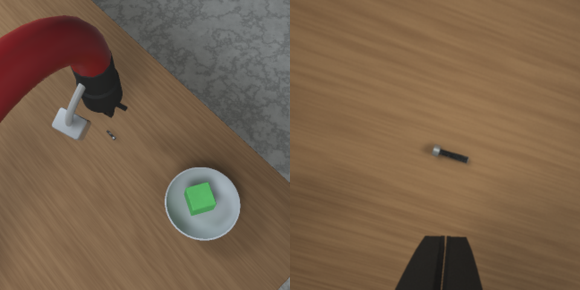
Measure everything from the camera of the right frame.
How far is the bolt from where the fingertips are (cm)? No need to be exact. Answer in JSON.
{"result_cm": 7}

